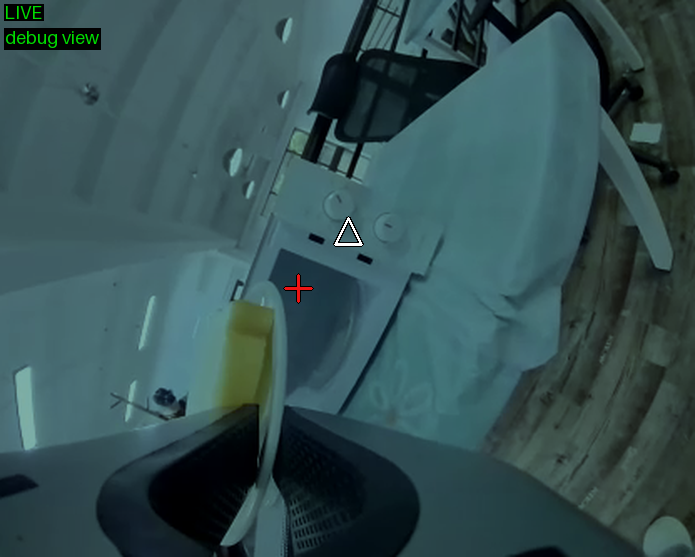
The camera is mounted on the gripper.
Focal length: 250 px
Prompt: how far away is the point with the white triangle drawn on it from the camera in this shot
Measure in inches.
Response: 13.9 inches

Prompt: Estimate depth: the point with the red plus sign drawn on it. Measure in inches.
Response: 17.9 inches

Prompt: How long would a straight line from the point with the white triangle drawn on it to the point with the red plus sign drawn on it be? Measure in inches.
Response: 6.3 inches

